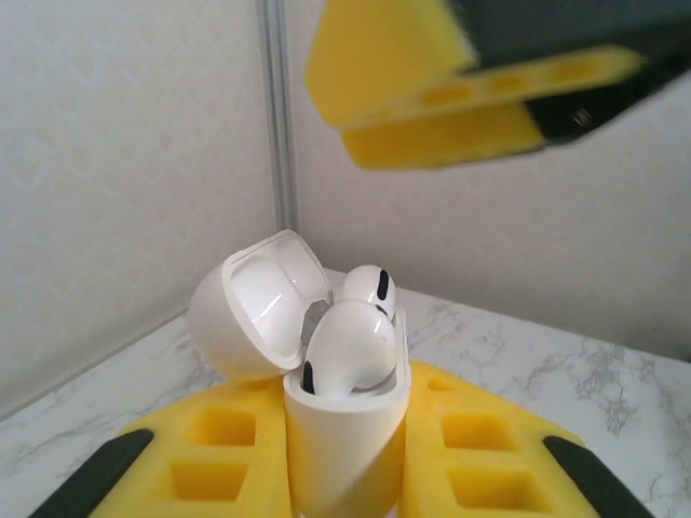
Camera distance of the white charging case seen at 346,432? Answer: about 6.3 cm
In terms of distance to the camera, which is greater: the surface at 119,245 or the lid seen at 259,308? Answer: the surface at 119,245
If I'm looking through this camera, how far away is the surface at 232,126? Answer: about 72.7 cm
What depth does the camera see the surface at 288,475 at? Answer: about 7.0 cm
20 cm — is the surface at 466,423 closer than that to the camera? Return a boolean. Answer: true
